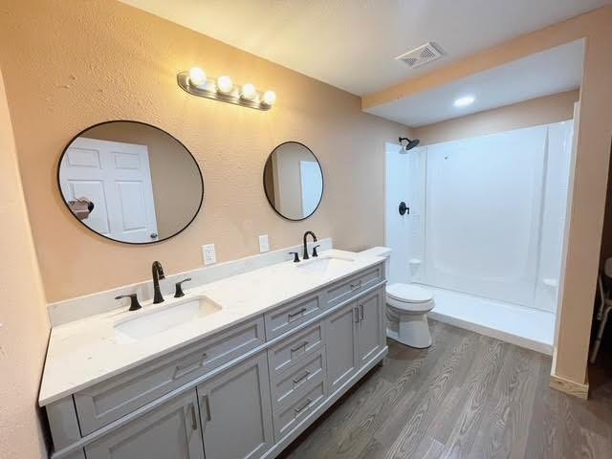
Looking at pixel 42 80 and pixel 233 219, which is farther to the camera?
pixel 233 219

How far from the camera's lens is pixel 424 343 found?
224cm

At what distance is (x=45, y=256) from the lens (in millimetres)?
1120

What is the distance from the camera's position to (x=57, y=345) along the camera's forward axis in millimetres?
982

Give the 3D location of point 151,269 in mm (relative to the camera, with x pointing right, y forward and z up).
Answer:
(-815, 1381, -210)

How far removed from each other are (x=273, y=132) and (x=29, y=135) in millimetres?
1246

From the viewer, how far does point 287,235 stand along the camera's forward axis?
1995 mm

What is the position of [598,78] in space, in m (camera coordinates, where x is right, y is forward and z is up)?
(1.60, 1.43, 0.82)

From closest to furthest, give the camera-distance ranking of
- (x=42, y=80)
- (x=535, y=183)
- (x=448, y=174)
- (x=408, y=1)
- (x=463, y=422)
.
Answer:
(x=42, y=80)
(x=408, y=1)
(x=463, y=422)
(x=535, y=183)
(x=448, y=174)

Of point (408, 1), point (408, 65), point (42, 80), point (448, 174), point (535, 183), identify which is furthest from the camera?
point (448, 174)

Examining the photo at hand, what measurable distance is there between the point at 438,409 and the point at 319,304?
103 centimetres

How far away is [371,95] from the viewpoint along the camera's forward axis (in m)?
2.44

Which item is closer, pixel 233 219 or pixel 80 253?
pixel 80 253

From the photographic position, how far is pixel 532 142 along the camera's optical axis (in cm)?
252

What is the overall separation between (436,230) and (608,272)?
1510 millimetres

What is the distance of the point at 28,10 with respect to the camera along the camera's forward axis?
1.05m

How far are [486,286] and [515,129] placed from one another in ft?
5.50

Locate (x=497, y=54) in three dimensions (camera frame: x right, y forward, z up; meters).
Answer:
(1.27, 1.74, 1.16)

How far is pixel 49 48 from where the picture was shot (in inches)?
43.2

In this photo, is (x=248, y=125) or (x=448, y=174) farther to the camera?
(x=448, y=174)

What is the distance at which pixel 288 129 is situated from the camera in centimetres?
196

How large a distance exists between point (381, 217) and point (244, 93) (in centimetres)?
188

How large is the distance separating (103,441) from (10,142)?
3.61 ft
